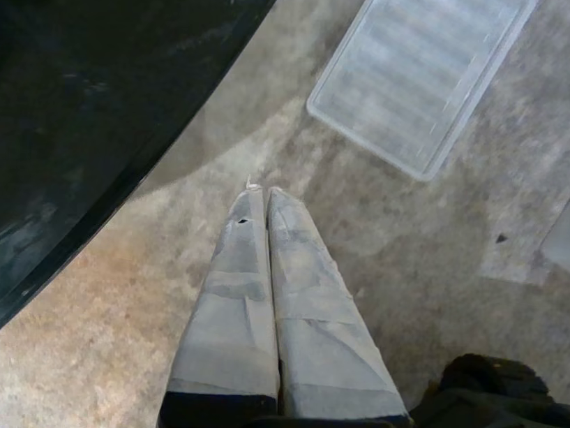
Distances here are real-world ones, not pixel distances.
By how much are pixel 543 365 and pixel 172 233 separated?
20.15 inches

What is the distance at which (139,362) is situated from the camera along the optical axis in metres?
0.544

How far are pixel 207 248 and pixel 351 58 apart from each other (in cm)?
29.9

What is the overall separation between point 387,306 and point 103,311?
0.360 metres

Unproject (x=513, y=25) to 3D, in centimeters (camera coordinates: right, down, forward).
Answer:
(28.5, -23.9, 62.2)

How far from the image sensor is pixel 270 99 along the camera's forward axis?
1.881 ft

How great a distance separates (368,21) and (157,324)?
0.464 metres

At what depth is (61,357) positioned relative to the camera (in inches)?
20.75

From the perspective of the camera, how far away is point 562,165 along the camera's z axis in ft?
2.096

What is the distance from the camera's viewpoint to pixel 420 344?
0.607 meters

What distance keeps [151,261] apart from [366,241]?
0.274m

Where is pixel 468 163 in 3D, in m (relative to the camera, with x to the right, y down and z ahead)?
(0.231, -0.064, 0.618)

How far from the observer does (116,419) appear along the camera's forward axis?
53.9cm

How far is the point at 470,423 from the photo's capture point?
1.201 ft

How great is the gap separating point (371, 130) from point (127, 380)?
0.440 metres

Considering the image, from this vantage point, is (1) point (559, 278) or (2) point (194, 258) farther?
(1) point (559, 278)

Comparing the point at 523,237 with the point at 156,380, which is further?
the point at 523,237

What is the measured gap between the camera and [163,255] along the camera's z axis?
0.550 meters

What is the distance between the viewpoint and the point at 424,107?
0.605 m

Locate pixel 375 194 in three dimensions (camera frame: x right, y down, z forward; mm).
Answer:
(111, -24, 596)
